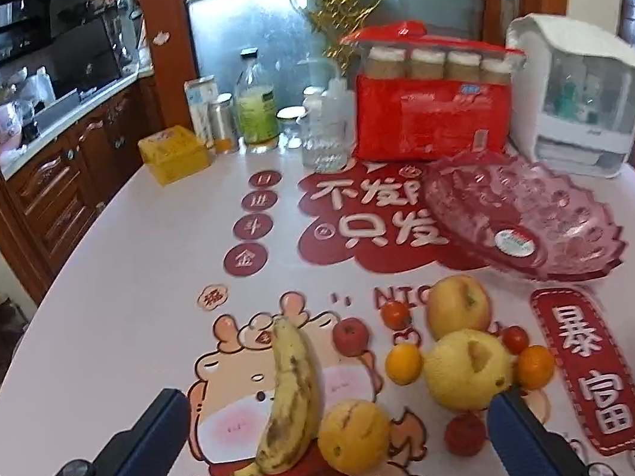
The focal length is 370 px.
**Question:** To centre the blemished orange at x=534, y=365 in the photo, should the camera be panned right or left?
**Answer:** Right

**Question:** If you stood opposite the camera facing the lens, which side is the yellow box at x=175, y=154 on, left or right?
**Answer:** Right

